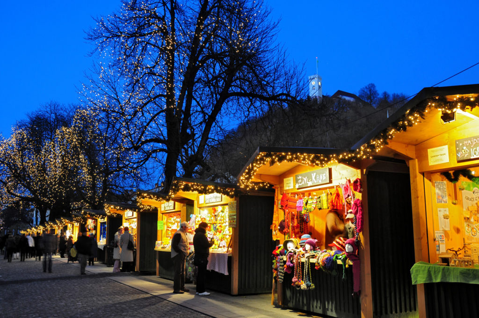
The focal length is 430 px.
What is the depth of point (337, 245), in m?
7.551
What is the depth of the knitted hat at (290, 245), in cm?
859.4
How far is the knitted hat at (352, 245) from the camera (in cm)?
704.7
